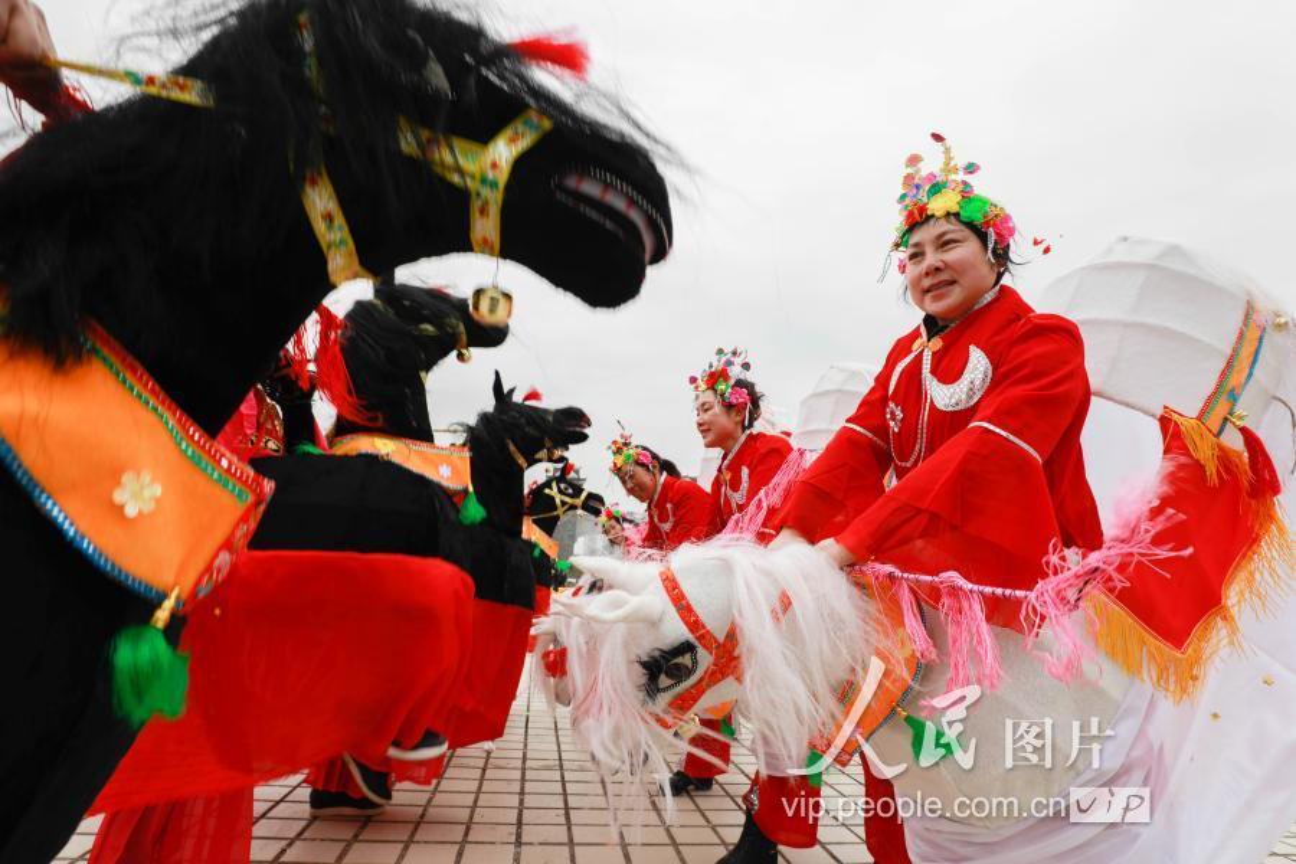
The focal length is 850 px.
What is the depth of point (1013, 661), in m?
1.230
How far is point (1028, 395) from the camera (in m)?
1.283
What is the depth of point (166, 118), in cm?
80.1
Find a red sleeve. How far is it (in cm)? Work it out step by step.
Pixel: (990, 471)
Endpoints: (920, 569), (1079, 333)
Size in pixels = √((1079 − 920)² + (569 − 333)²) = 285 px
Actual size ≈ 41.1 cm
Distance = focal length × actual size / size in pixels = 850 × 41.1 / 285 = 122.6 cm
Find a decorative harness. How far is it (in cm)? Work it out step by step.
Pixel: (412, 141)
Endpoints: (49, 64), (503, 193)
Size in pixels = √((503 − 49)² + (193 − 64)²) = 472 px
Actual size ≈ 46.8 cm
Distance = focal length × actual size / size in pixels = 850 × 46.8 / 472 = 84.3 cm
